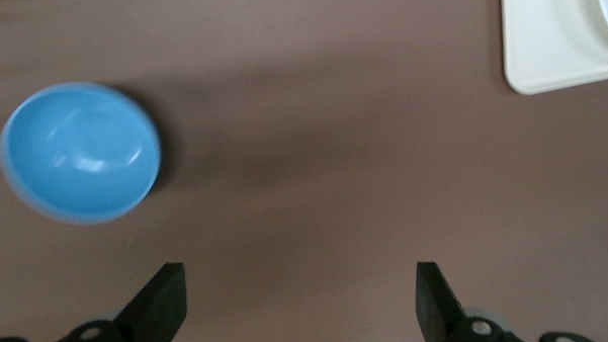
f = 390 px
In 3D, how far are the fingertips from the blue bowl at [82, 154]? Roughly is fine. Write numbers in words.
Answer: Thirty-four centimetres
